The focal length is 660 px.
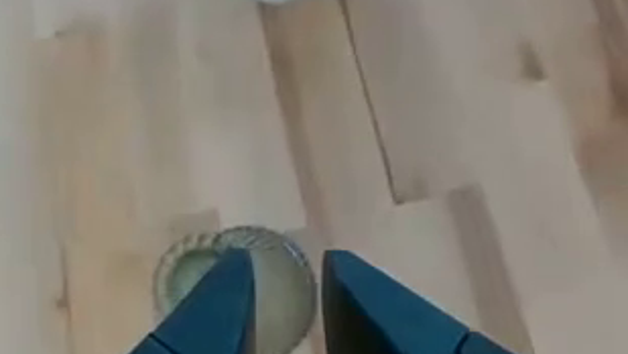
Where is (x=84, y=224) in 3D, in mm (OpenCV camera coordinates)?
(-124, 26, 344)

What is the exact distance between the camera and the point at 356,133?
34.1 centimetres

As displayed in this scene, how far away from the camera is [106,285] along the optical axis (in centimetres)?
33.5

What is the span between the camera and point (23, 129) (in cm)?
36.0

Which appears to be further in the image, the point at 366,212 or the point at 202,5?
the point at 202,5

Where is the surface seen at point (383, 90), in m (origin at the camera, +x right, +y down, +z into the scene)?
(0.034, -0.044, 0.345)

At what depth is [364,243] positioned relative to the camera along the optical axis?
1.080ft

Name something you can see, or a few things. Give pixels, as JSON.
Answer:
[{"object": "glass holder", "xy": [285, 298]}]

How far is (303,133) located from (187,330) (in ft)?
0.894

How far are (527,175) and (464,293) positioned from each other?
64 mm

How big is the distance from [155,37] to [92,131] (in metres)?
0.063

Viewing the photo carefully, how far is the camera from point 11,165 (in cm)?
35.6

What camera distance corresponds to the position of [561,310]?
12.33 inches

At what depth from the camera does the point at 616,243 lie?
31.7 cm

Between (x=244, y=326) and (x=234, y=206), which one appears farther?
(x=234, y=206)

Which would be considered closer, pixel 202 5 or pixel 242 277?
pixel 242 277

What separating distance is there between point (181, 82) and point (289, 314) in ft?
0.450

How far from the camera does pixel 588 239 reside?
319mm
